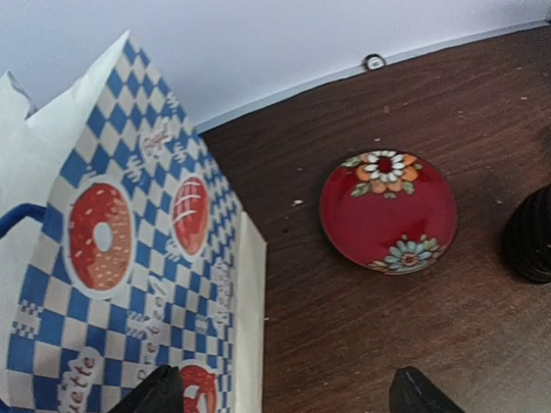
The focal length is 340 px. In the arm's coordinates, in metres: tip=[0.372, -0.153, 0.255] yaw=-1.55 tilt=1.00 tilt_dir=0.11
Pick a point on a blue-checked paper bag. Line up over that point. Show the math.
Blue-checked paper bag: pixel (122, 261)
Where the gripper would land: (320, 397)
Gap right in the image ≈ -0.076 m
Gap up in the image ≈ 0.050 m
Image right, in the arm's axes = (cos(yaw), sin(yaw)) = (cos(-1.55), sin(-1.55)) = (0.021, -1.000)
Image up, in the arm's axes = (-sin(yaw), cos(yaw)) = (1.000, 0.021)
Move = gap right * image right + gap up * image up = -0.076 * (0.021, -1.000) + 0.050 * (1.000, 0.021) = (0.048, 0.077) m
Target = tip + move = (0.372, -0.153) + (0.048, 0.077) = (0.420, -0.076) m
Length of the move = sqrt(0.048^2 + 0.077^2) = 0.091 m
Lined up before the move (within 0.02 m)? 0.091 >= 0.02, so no
